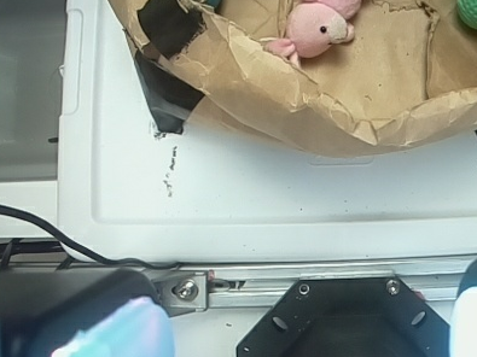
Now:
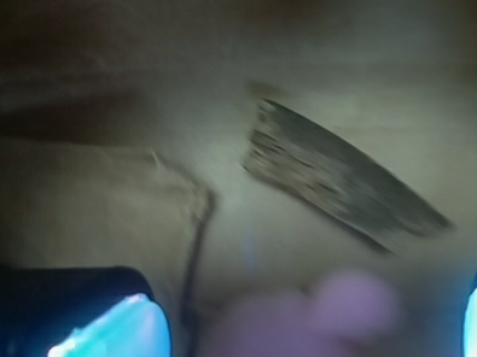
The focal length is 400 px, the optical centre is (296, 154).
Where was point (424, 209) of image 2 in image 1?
out of view
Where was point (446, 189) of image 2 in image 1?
out of view
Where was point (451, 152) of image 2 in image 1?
out of view
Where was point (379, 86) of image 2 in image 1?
out of view
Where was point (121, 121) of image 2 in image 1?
out of view
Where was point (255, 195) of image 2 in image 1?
out of view
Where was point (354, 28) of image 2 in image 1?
out of view
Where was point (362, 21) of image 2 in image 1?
out of view
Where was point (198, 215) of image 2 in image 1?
out of view
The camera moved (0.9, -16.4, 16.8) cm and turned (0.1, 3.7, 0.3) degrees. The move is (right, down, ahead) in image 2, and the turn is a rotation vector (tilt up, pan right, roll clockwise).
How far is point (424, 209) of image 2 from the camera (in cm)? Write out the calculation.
Match in image 1: out of view, so can't triangulate
Depth ≈ 11.7 cm
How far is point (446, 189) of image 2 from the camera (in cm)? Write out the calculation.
Match in image 1: out of view, so can't triangulate
Depth ≈ 12.9 cm
